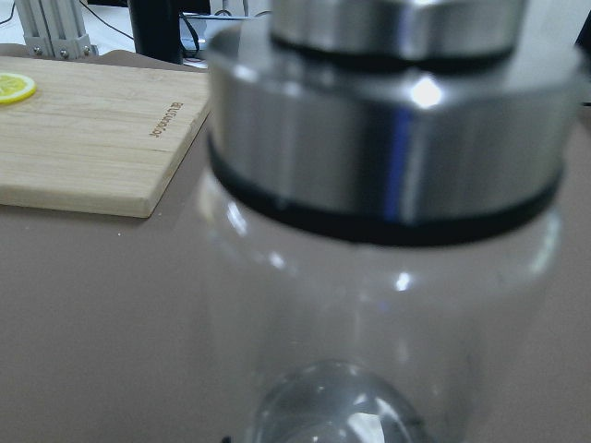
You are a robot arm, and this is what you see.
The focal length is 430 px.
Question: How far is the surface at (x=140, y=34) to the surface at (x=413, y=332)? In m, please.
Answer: Approximately 0.604 m.

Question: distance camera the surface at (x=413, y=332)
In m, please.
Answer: 0.232 m, roughly.

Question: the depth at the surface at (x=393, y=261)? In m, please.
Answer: Depth: 0.281 m.

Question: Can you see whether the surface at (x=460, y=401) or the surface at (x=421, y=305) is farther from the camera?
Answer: It's the surface at (x=421, y=305).

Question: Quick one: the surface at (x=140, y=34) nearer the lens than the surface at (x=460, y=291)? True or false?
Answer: false

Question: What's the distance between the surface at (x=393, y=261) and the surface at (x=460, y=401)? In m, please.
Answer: That's roughly 0.099 m.

